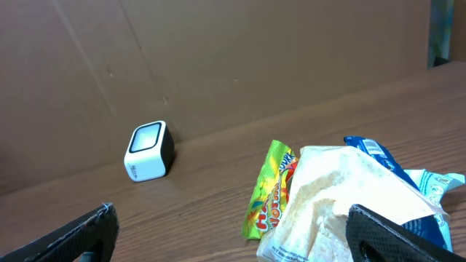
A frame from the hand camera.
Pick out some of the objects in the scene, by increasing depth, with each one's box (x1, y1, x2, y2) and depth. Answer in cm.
- blue snack wrapper: [344, 136, 448, 250]; 18.6 cm
- light blue wrapper: [404, 170, 465, 252]; 24.3 cm
- green yellow candy bag: [242, 140, 298, 239]; 29.6 cm
- white black cube device: [124, 121, 174, 182]; 49.9 cm

